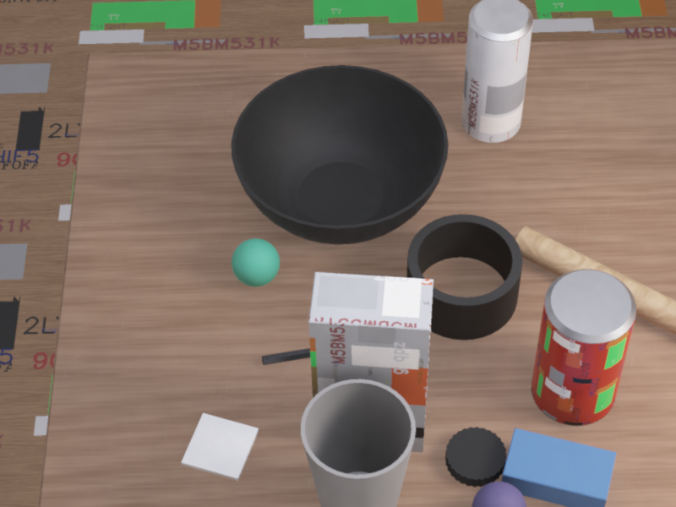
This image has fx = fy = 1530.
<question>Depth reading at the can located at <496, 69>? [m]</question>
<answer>1.28 metres.</answer>
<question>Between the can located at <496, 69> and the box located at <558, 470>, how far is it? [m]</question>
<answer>0.35 metres.</answer>
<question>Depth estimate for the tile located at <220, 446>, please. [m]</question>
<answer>1.17 metres.</answer>
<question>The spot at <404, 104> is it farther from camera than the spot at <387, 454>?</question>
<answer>Yep.</answer>
